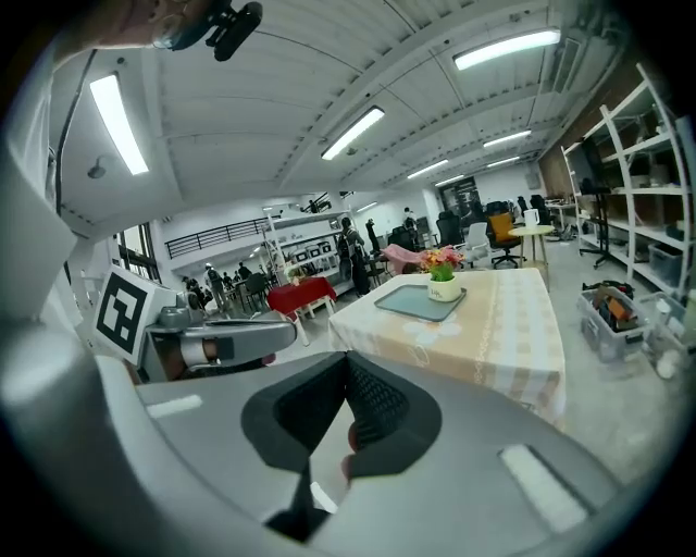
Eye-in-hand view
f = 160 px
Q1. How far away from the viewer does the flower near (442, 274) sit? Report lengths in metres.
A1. 0.54 m

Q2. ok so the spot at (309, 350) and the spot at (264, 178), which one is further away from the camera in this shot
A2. the spot at (264, 178)

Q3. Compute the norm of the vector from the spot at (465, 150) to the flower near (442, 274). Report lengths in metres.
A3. 4.20 m

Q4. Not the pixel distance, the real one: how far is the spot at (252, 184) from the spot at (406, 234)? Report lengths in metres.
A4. 3.20 m

